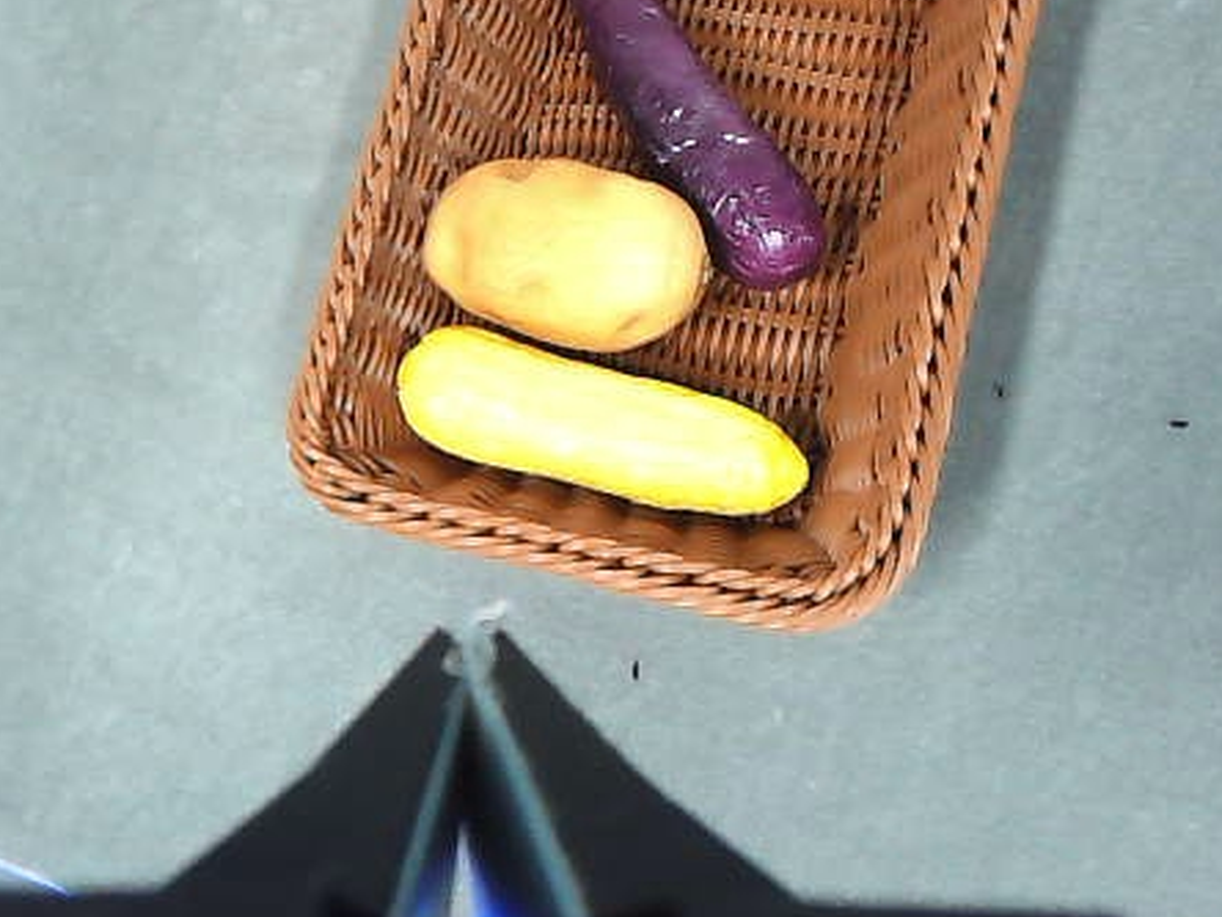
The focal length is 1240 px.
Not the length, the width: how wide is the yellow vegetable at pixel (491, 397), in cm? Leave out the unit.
3.6

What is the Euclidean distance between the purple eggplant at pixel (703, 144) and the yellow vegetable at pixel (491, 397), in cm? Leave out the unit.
10.4

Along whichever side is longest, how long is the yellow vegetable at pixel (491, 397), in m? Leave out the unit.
0.131

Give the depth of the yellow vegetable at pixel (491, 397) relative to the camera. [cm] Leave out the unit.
38.6

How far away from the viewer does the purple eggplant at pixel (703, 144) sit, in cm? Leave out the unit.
39.0

